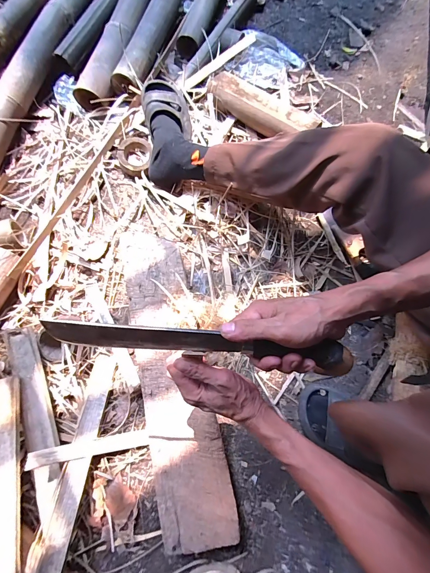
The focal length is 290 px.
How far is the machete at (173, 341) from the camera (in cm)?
31.0
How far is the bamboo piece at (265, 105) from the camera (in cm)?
72.5
